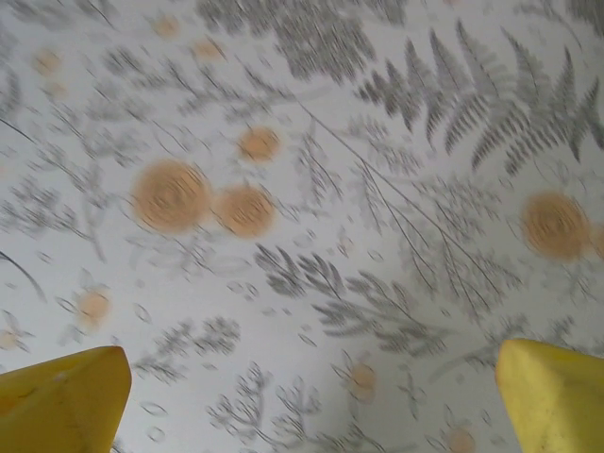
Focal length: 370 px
1. What's the as-the-crow-flies distance from the spot at pixel (437, 62) to the spot at pixel (170, 233)? [cm]
18.8
2. Which is nearer in depth, the spot at pixel (422, 371) or the spot at pixel (437, 62)?
spot at pixel (422, 371)
3. Can you tell how far the spot at pixel (85, 126) is from the camera? [cm]
20.1
